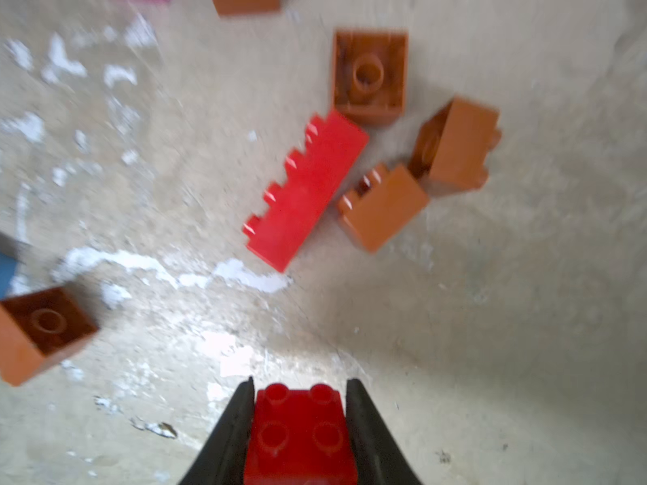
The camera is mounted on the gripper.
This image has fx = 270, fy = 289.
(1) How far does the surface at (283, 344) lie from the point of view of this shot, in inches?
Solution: 5.7 in
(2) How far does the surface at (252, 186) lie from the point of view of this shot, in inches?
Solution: 5.5 in
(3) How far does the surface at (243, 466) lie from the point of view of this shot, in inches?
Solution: 2.8 in
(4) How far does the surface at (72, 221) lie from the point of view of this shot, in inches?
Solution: 5.2 in
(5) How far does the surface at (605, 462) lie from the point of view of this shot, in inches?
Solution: 6.4 in
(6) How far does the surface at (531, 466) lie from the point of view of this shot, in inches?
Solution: 6.3 in
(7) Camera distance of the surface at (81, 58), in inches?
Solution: 5.0 in
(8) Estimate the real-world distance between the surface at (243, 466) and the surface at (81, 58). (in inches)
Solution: 7.4 in
